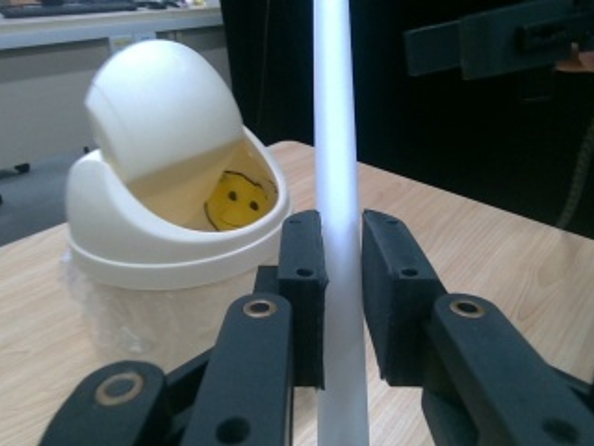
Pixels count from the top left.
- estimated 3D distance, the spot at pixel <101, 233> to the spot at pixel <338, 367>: 5.9 inches
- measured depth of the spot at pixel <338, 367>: 4.0 inches
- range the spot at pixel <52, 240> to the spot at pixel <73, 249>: 11.7 inches
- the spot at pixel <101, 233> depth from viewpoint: 7.9 inches
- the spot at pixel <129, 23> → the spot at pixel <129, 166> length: 57.2 inches
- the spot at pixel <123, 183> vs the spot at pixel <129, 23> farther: the spot at pixel <129, 23>
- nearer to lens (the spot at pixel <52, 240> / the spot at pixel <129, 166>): the spot at pixel <129, 166>
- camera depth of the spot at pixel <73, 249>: 8.5 inches
